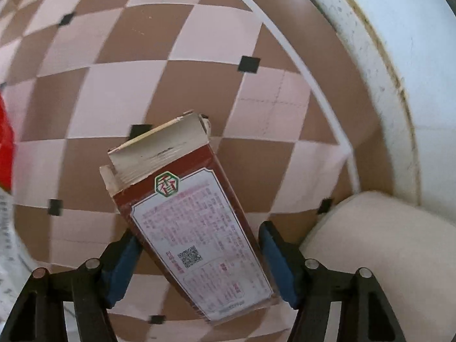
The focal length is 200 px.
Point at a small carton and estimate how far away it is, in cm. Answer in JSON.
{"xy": [166, 181], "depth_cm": 8.8}
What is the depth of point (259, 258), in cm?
10.0
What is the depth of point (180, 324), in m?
0.136
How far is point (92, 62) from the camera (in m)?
0.103
